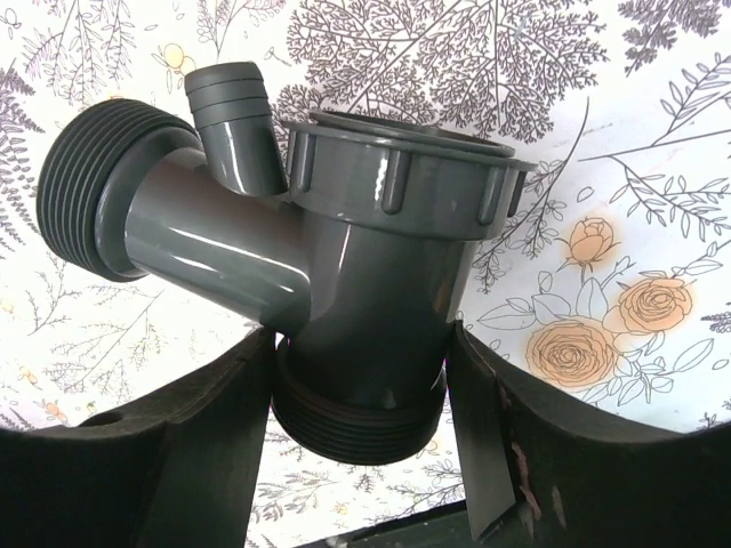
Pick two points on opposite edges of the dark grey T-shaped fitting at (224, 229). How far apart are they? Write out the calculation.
Physical size ≈ 12.5 cm
Edges: (44, 162), (454, 315)
Size in the image = √((454 - 44)² + (315 - 162)²) = 438 px
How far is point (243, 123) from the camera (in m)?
0.121
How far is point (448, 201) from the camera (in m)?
0.104
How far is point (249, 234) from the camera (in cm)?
12.3
